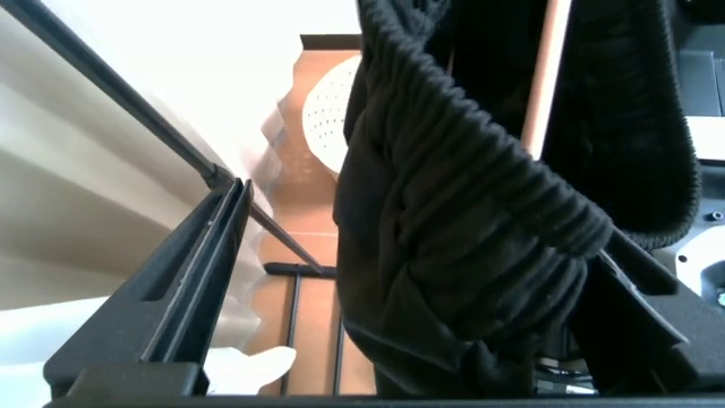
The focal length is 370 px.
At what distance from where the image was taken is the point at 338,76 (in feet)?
3.990

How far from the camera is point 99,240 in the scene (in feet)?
1.967

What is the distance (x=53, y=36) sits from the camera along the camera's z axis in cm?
25.7

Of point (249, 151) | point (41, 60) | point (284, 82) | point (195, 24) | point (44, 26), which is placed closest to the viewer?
point (44, 26)

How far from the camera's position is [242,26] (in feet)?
3.373

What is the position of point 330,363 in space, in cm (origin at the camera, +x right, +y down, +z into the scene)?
(-9.2, 50.3, 117.5)

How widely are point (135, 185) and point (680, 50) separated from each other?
0.804 m

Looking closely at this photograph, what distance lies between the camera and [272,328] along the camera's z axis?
1.226 m

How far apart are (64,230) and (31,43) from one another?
250 mm

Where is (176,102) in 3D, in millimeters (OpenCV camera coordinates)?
(-366, -204, 738)

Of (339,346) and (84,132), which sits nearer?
(84,132)

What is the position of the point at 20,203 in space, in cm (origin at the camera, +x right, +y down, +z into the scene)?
(-42.0, -0.2, 45.8)

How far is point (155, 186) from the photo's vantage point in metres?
0.716

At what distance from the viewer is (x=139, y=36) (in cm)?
61.9

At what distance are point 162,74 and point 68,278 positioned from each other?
388 millimetres

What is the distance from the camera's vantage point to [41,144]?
45.7 cm

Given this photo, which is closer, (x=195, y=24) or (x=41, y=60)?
(x=41, y=60)

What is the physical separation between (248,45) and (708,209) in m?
1.080

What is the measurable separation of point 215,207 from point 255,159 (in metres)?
1.098

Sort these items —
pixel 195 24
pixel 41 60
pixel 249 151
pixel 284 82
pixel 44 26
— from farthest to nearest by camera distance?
pixel 284 82, pixel 249 151, pixel 195 24, pixel 41 60, pixel 44 26

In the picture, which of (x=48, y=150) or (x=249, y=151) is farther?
(x=249, y=151)

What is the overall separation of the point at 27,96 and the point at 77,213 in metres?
0.170

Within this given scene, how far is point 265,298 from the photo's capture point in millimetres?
1265
